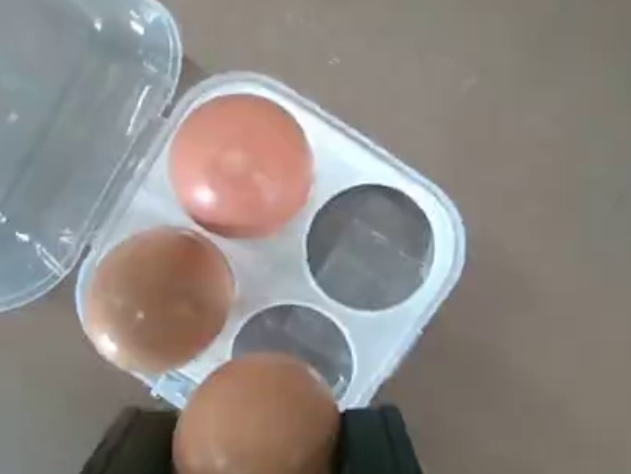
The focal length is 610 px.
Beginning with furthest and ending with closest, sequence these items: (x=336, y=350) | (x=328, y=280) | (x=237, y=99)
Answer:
(x=328, y=280) → (x=336, y=350) → (x=237, y=99)

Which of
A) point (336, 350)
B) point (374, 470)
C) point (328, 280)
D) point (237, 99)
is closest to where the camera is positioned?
point (374, 470)

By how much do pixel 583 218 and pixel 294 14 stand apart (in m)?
0.127

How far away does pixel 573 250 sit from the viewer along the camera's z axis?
22.4 cm

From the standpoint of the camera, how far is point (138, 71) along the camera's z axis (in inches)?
7.07

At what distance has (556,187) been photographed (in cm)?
22.0

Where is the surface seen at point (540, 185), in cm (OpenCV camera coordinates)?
(8.1, -1.8, 22.0)

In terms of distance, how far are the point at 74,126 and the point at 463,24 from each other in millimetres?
135

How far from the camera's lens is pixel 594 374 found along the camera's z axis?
231 millimetres

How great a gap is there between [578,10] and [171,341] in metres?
0.175

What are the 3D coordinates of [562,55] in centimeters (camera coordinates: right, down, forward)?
(8.6, -6.3, 21.4)

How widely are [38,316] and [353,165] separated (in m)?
0.135

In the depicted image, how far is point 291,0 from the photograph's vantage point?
212 millimetres

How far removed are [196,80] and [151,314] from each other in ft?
0.298

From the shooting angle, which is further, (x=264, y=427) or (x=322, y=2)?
(x=322, y=2)

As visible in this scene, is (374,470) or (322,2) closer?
(374,470)

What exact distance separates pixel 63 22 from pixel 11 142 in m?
0.039

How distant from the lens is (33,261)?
0.184 metres

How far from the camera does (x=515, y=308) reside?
0.227 meters

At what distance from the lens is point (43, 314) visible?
0.750 ft

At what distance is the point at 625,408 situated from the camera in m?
0.233

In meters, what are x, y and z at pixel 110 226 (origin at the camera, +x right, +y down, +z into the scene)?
(-0.064, -0.003, 0.189)

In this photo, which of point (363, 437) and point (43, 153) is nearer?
point (363, 437)
